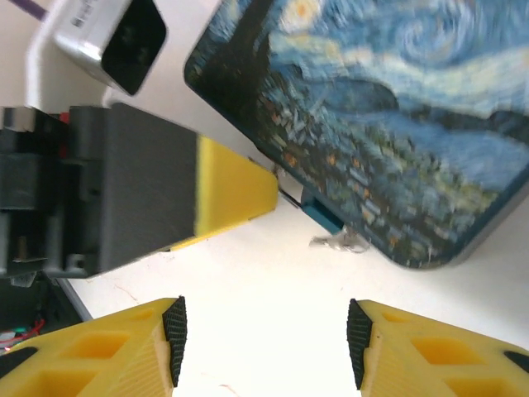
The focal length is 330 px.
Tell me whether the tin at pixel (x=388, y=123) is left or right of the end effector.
Right.
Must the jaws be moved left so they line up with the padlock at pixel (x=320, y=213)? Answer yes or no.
No.
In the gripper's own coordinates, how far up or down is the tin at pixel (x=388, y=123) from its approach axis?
Up: 4.5 centimetres.
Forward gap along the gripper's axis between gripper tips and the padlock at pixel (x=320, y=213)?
7.7 centimetres.
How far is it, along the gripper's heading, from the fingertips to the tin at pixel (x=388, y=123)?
4.6 centimetres.
